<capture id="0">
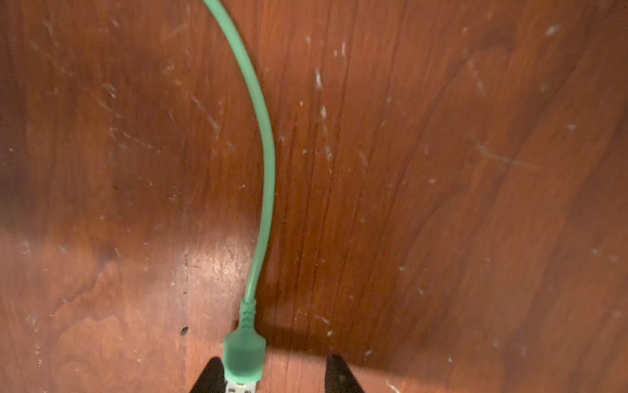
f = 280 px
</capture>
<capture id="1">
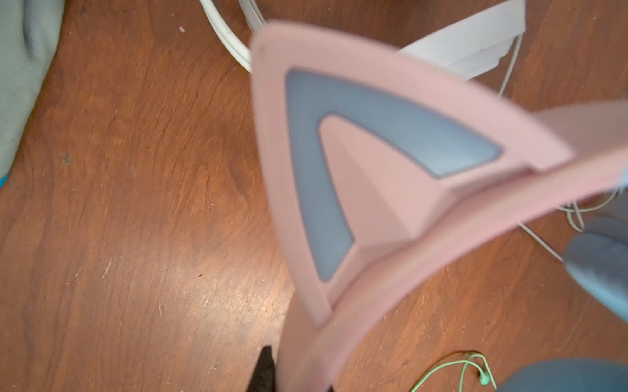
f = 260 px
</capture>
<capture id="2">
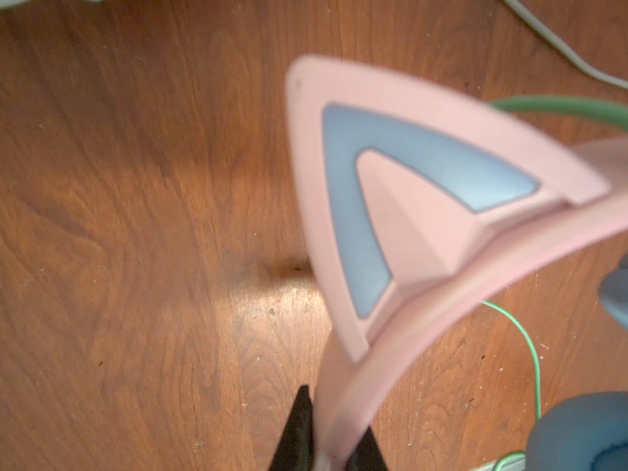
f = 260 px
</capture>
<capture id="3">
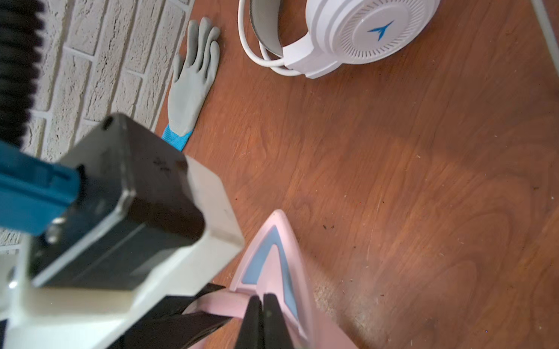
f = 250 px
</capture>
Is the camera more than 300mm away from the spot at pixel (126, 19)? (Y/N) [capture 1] N.
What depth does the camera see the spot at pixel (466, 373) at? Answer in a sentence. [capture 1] From the look of it, the spot at pixel (466, 373) is 386mm from the camera.
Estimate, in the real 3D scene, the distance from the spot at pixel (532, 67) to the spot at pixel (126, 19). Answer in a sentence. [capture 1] The actual distance between the spot at pixel (532, 67) and the spot at pixel (126, 19) is close to 388mm.
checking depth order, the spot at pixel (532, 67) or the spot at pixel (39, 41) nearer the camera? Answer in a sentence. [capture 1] Between the spot at pixel (532, 67) and the spot at pixel (39, 41), the one more in the foreground is the spot at pixel (39, 41).
